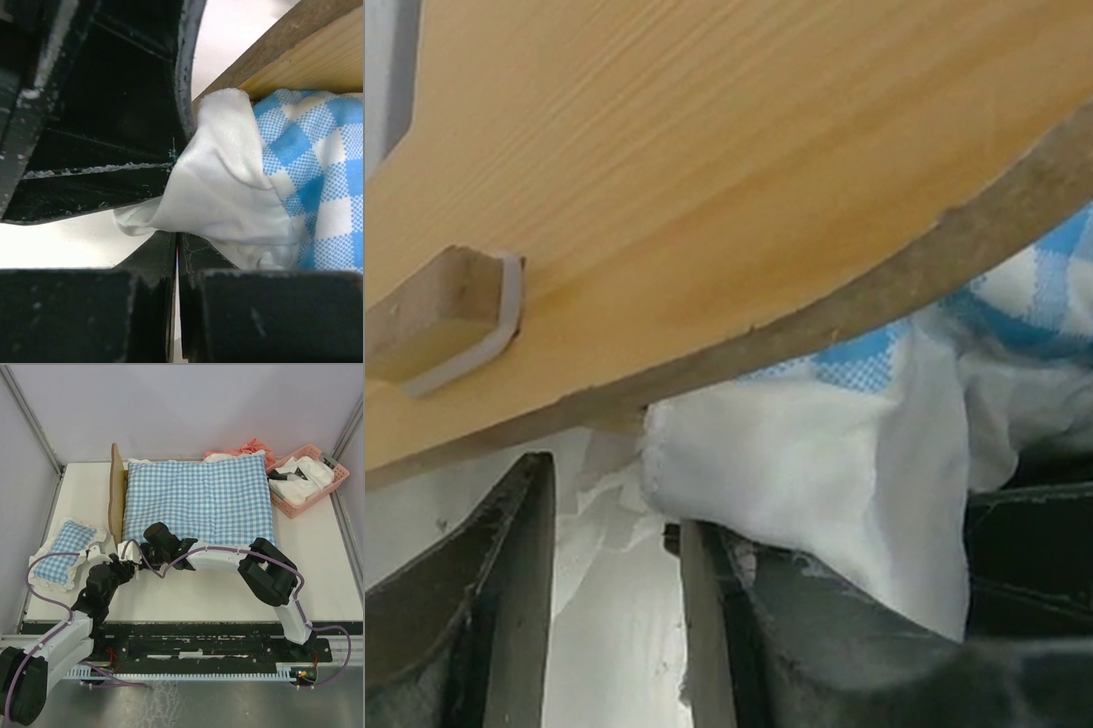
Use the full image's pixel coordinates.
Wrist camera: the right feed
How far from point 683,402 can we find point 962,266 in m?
0.04

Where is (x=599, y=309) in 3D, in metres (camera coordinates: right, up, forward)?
(-0.014, 0.006, 0.093)

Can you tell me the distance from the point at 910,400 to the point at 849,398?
0.039 ft

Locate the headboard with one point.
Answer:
[842,87]

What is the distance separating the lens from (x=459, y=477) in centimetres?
19.4

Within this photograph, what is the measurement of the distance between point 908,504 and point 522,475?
0.180 feet

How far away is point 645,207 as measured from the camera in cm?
8.9

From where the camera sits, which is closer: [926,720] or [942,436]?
[926,720]

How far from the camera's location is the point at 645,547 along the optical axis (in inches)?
8.74

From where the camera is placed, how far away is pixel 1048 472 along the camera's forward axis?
158 millimetres

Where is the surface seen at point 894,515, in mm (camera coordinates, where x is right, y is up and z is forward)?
(20, -18, 111)

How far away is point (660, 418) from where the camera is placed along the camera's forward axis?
0.10 m

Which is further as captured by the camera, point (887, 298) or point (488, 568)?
point (488, 568)

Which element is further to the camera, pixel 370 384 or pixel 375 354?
pixel 370 384

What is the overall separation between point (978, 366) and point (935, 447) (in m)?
0.02

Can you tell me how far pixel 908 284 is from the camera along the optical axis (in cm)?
6.7

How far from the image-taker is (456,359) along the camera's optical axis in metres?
0.12

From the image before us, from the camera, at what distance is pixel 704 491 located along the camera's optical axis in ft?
0.33
